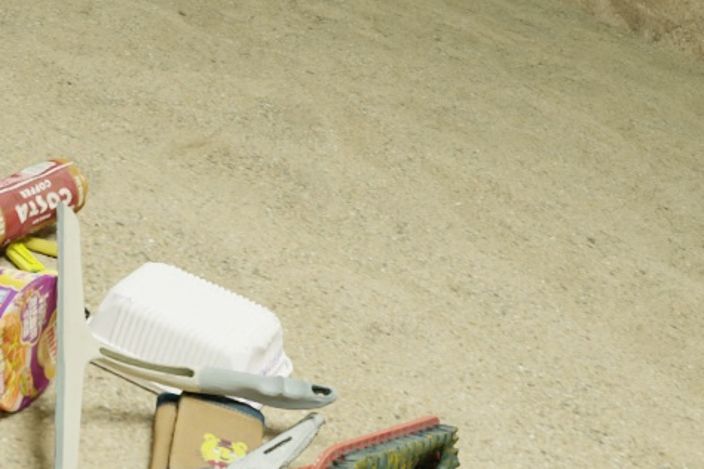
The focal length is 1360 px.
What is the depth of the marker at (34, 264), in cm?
123.0
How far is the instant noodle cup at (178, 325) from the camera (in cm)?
117.4
